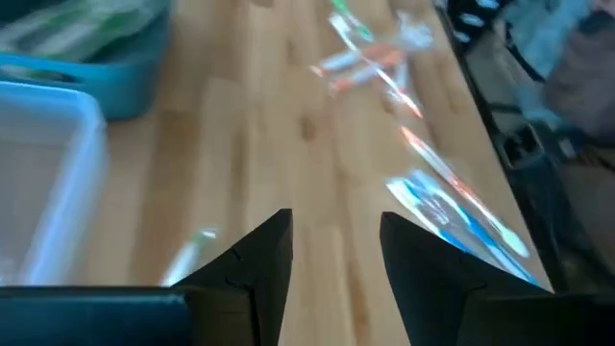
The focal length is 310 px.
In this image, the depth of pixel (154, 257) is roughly 23.8 centimetres.
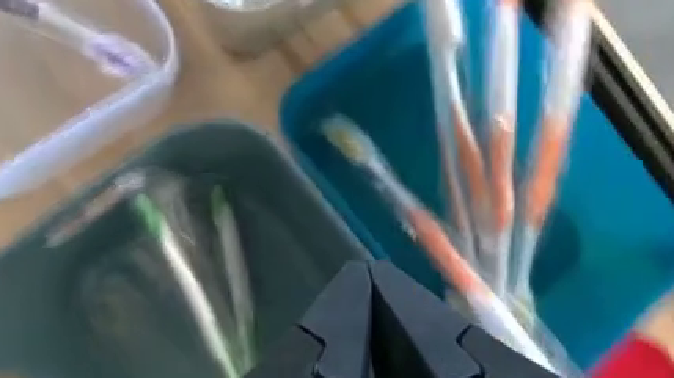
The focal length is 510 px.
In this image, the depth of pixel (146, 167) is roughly 20.6 centimetres.
